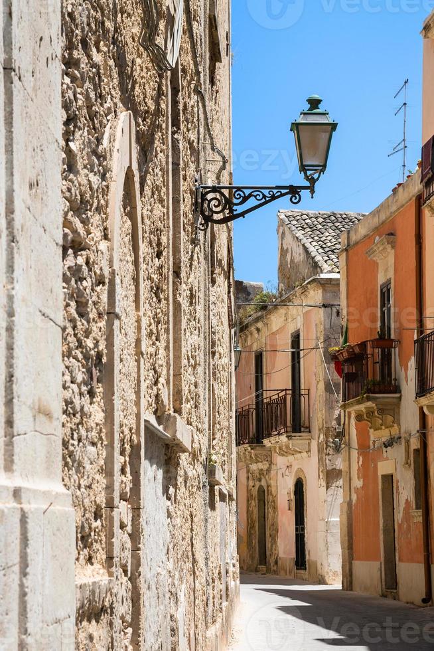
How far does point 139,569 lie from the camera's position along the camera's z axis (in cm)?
448

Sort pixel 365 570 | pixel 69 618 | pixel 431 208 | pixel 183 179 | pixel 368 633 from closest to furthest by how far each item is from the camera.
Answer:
pixel 69 618
pixel 183 179
pixel 368 633
pixel 431 208
pixel 365 570

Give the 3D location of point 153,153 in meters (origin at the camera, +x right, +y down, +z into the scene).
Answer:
(-0.34, -0.93, 5.72)

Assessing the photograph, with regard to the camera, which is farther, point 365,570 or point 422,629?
point 365,570

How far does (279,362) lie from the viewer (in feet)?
106

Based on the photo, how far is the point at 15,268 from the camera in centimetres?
228

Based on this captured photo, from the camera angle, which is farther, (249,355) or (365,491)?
(249,355)

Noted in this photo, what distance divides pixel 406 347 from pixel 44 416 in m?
18.5

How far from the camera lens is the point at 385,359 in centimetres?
2147

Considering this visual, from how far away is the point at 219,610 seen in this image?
415 inches

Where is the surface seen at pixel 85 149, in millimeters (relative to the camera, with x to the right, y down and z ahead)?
(-446, -597, 3611)

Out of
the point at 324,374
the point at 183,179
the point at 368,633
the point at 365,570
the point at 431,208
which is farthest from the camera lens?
the point at 324,374

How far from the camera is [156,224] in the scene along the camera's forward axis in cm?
595

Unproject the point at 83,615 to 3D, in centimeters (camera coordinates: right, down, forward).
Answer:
(-40, 88, 323)

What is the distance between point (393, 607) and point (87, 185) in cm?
1596

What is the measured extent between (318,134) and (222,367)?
503 centimetres

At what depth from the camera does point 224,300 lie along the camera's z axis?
14609 mm

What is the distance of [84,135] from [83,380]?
83 centimetres

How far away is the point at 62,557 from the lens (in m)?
2.61

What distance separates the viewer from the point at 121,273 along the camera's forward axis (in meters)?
4.48

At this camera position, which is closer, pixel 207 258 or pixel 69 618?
pixel 69 618

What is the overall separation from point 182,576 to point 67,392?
12.0 feet

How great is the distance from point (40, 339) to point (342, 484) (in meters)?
24.9
